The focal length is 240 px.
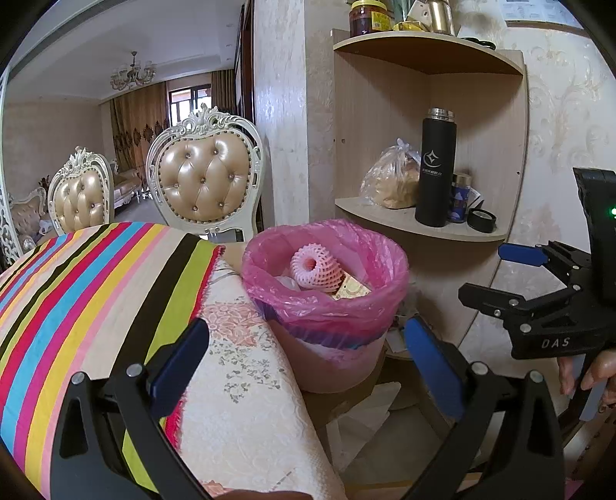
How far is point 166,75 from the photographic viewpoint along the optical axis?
9.872 feet

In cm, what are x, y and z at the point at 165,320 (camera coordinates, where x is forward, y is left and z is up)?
(24.3, 17.3, -8.2)

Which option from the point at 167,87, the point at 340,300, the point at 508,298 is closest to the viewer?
the point at 508,298

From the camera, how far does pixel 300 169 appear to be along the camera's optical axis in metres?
0.573

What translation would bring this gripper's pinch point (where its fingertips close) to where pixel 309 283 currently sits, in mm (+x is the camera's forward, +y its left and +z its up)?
(257, -3, -15)

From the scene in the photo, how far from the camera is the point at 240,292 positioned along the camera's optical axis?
0.957ft

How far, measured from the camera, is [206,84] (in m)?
3.762

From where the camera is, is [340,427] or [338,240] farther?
[340,427]

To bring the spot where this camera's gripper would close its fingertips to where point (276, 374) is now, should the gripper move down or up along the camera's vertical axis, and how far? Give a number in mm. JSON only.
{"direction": "down", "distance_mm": 74}

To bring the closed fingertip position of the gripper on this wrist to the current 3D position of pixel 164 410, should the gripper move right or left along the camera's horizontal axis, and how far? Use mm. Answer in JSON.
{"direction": "left", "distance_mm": 49}

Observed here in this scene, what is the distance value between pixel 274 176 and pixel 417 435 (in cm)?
114.1

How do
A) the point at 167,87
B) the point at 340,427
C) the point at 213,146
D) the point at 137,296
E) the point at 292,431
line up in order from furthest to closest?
the point at 167,87 → the point at 213,146 → the point at 340,427 → the point at 137,296 → the point at 292,431

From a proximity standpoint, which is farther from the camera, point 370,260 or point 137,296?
point 370,260

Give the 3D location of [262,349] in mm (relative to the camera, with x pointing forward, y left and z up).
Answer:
(216, 44, -94)

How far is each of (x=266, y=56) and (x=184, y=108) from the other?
182.66 inches

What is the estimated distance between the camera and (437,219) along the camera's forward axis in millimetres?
385

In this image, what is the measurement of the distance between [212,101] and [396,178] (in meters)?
5.094

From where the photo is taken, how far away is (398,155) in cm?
43.9

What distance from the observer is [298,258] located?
41.3 cm

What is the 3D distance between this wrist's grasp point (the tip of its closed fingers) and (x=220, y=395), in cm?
12.1

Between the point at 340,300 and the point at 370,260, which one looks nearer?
the point at 340,300

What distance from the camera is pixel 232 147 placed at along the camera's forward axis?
89.1 cm

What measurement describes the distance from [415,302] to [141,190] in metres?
5.066

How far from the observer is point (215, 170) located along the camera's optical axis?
0.890 meters

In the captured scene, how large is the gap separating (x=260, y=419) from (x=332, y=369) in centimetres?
17.8

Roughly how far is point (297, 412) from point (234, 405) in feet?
0.171

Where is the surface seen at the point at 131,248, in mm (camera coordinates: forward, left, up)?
(415, 387, 9)
